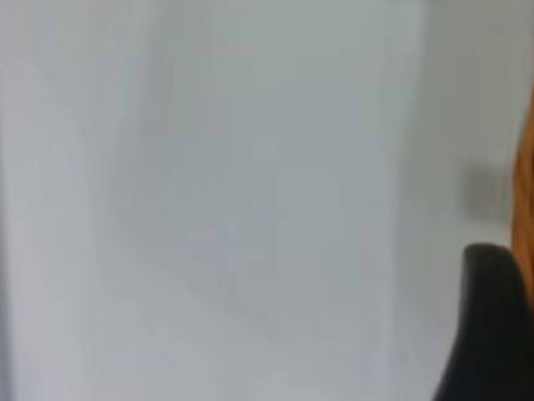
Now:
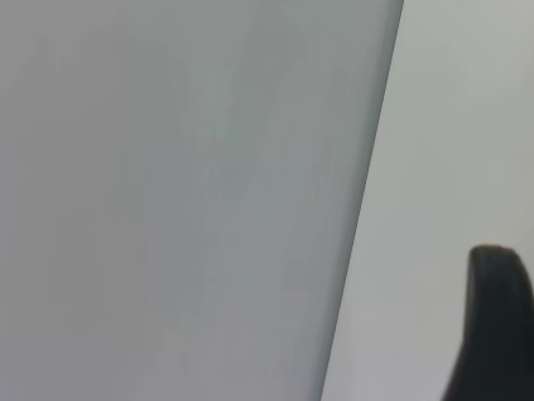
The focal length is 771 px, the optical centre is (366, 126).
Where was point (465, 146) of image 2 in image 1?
[126, 92]
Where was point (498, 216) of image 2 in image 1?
[195, 194]
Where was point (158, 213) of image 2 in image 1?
out of view
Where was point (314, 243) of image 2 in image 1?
out of view
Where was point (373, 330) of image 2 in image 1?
[52, 382]
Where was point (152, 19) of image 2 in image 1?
out of view
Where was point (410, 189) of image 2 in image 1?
[59, 169]
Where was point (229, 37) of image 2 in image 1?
out of view
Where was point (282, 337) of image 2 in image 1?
out of view
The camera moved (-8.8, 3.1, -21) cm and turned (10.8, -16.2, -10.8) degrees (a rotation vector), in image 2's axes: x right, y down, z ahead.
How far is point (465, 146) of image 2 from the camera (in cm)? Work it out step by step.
Same point in image 1: (126, 92)
Lens distortion: small
Without the rotation = (126, 92) rotated by (-10.8, 16.2, 10.8) degrees = (347, 214)
Parallax in x = 347 - 465 = -118 px
Pixels from centre = 347 - 366 = -19 px
Depth = (focal length * move right - pixels from centre * move ahead) / parallax = (771 * (-8.8) - (-19) * (-21)) / (-118) = (-6784.8 - 399) / (-118) = -7183.8 / (-118) = 60.9 cm
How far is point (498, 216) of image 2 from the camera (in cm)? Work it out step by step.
Same point in image 1: (195, 194)
Lens distortion: small
Without the rotation = (195, 194) rotated by (-10.8, 16.2, 10.8) degrees = (390, 328)
Parallax in y = 328 - 216 = 112 px
Pixels from centre = 328 - 126 = 202 px
Depth = (focal length * move down - pixels from centre * move ahead) / parallax = (771 * 3.1 - 202 * (-21)) / 112 = (2390.1 - (-4242)) / 112 = 6632.1 / 112 = 59.2 cm
